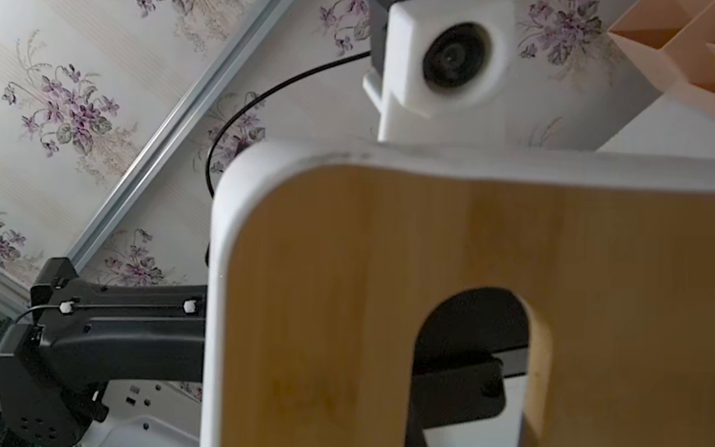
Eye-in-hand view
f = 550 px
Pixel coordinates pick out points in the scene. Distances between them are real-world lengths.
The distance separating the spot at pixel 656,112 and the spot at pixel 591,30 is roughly 0.11 m.
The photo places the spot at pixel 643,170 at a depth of 0.13 m.
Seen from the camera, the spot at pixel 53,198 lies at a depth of 0.64 m.
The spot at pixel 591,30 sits 0.71 m from the camera.
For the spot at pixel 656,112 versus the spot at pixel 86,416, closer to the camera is the spot at pixel 86,416.
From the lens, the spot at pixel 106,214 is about 0.64 m away.
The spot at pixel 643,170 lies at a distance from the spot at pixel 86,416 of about 0.39 m.
